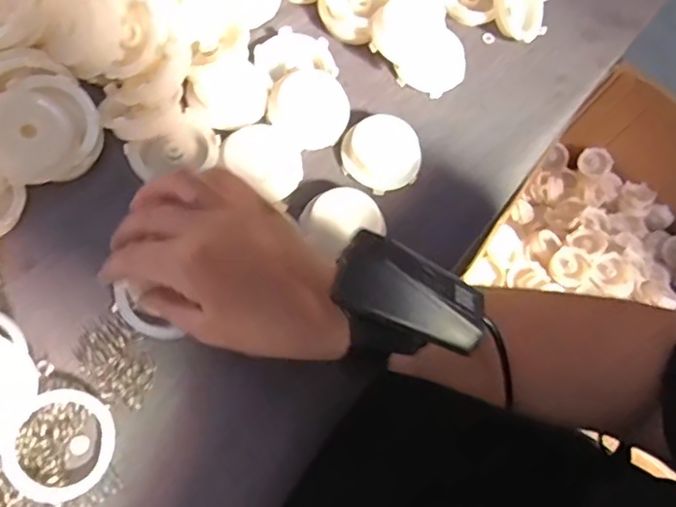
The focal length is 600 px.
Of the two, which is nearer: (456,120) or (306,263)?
(306,263)

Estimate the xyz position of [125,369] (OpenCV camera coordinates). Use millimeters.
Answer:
(-118, 65, 336)

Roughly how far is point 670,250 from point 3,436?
104.7 centimetres

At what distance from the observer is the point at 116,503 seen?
0.313m

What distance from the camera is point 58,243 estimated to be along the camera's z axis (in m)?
0.359

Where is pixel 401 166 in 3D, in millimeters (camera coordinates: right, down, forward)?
(43, -59, 409)

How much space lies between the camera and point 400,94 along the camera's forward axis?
0.438 m

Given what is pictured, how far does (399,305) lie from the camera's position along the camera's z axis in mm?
257

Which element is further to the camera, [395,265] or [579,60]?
[579,60]

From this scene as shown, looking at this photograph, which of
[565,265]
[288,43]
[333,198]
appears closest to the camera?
[333,198]

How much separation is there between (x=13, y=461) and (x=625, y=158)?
1.017m

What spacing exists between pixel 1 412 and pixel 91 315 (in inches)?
2.70

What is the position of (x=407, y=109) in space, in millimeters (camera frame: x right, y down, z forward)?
(50, -105, 437)

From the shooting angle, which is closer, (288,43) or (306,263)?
(306,263)

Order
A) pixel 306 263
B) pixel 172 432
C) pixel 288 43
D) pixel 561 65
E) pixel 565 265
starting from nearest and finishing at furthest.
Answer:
pixel 306 263
pixel 172 432
pixel 288 43
pixel 561 65
pixel 565 265

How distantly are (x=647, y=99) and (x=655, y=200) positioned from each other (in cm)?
20.9

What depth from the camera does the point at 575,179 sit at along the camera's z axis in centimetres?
105.6

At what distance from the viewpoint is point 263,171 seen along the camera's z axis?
38.6cm

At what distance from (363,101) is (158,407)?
0.247 meters

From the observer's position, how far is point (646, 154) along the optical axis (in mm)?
998

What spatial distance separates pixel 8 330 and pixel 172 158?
0.140 m

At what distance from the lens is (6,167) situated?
342mm

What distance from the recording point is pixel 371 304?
0.846ft
